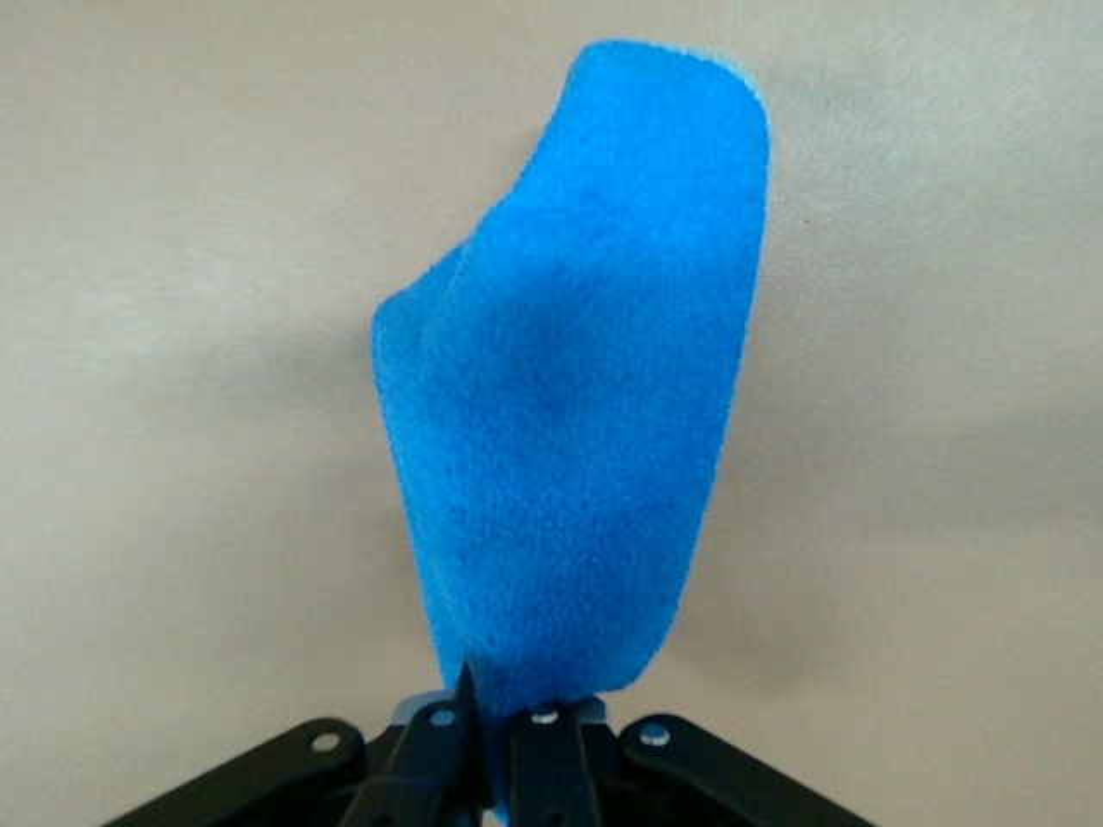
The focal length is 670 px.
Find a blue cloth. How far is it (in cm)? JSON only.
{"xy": [557, 366], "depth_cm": 12.2}
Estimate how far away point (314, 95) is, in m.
0.23
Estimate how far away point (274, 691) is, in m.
0.30
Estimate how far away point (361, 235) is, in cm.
23.7
